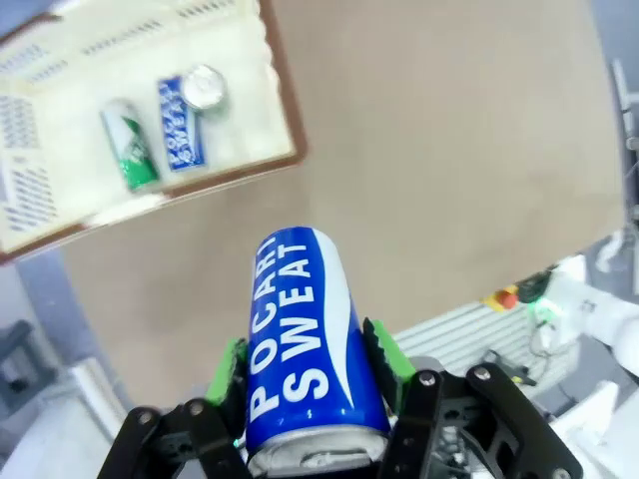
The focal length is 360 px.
Question: Which has the lower depth value, the spot at x=607, y=232 or the spot at x=135, y=17?
Answer: the spot at x=135, y=17

Question: Please determine whether the spot at x=296, y=119 is closer to the camera than the spot at x=374, y=424. Yes or no?
Answer: no

Question: depth from camera for the spot at x=214, y=256
Measure in centimeters. A rough figure will do.
Answer: 54 cm

Question: For this image, determine the depth of the spot at x=271, y=367. Measure in centimeters. A rough figure will do.
Answer: 12 cm

Question: What's the depth to the spot at x=95, y=327? Measure in centimeters. A rough figure will do.
Answer: 53 cm

